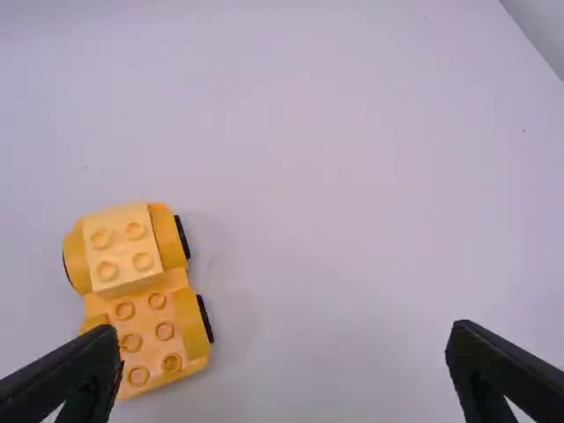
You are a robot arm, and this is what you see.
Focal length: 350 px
hand lateral shift for the small block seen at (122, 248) (centimeters; use signs: + is right) = -7.8
hand lateral shift for the yellow car (centimeters; positive means right) = -7.4
jaw tips to the small block forward along the gripper's axis (centimeters) = 7.1
gripper advance to level with the yellow car (centimeters) = 6.3
